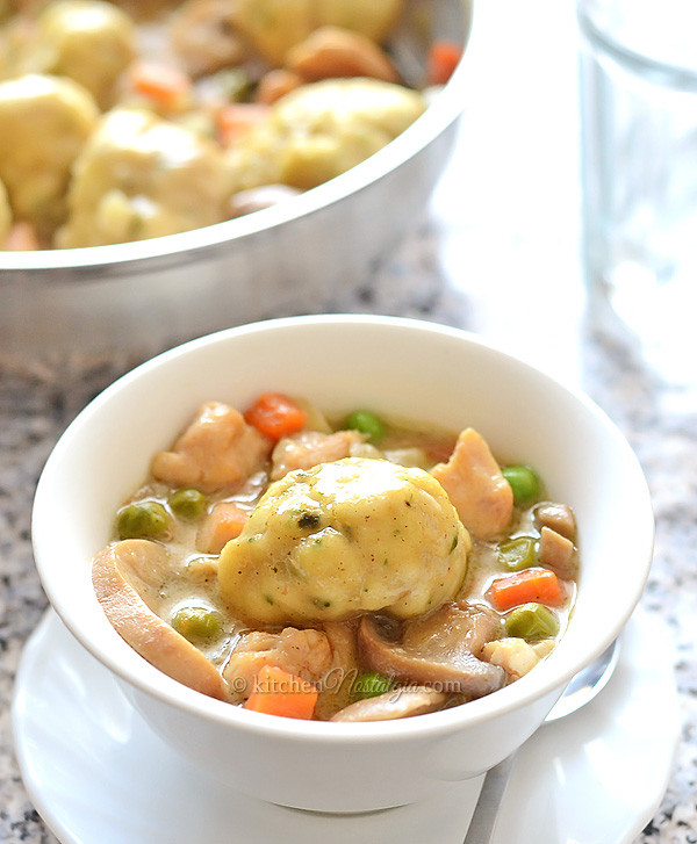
Query: Along its longest axis, how long is the golden browned dumpling at (346, 546)?
Result: 45 millimetres.
Query: Determine the length of the green pea at (531, 622).
Result: 10 millimetres.
Query: At what distance from the camera does the green pea at (531, 622) appear?
Result: 319 millimetres.
